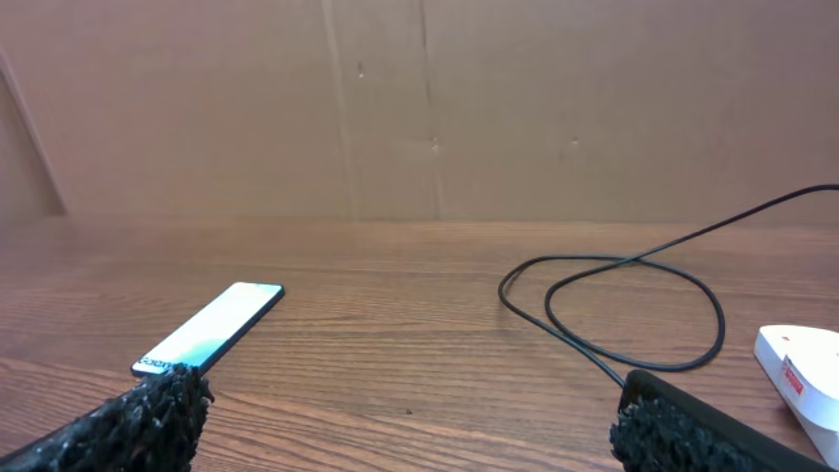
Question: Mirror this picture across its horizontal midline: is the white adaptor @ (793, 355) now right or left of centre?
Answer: right

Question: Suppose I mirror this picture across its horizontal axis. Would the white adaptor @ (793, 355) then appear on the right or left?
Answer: right

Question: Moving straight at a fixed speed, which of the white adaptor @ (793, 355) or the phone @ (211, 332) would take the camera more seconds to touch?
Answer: the phone

